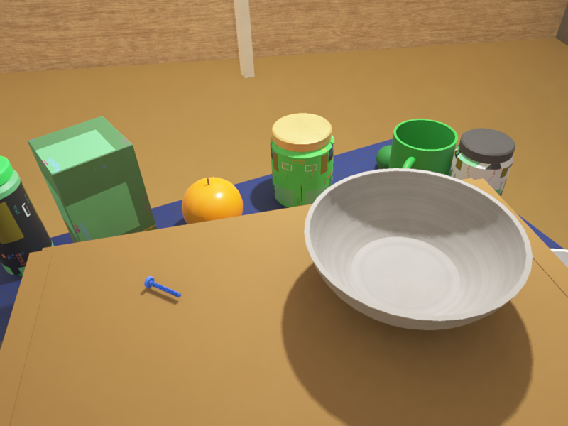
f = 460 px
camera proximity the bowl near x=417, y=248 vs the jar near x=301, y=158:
the bowl
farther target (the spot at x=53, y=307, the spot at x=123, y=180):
the spot at x=123, y=180
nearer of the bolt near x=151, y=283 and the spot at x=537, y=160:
the bolt near x=151, y=283
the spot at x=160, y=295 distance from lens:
289 mm
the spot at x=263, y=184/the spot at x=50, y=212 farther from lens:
the spot at x=50, y=212
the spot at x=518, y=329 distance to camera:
261 mm
